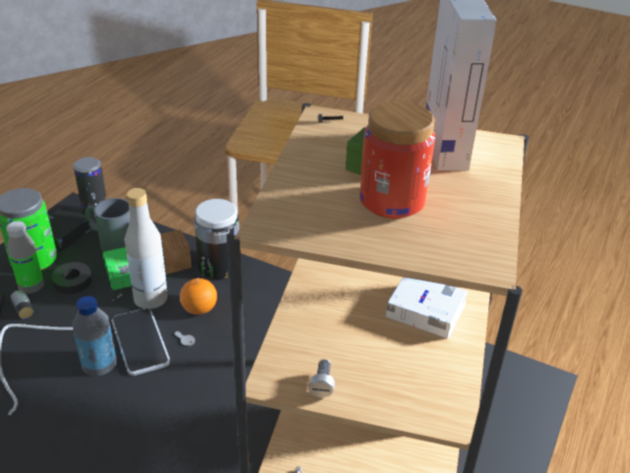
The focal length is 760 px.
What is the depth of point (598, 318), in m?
2.693
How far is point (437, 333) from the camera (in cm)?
98.5
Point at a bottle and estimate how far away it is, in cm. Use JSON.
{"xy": [94, 338], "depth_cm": 118.5}
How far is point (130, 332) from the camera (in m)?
1.303
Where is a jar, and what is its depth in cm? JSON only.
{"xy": [32, 220], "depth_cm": 136.4}
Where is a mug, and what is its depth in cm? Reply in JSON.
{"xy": [110, 227], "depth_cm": 143.3}
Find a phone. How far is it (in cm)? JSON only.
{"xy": [140, 341], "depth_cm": 128.7}
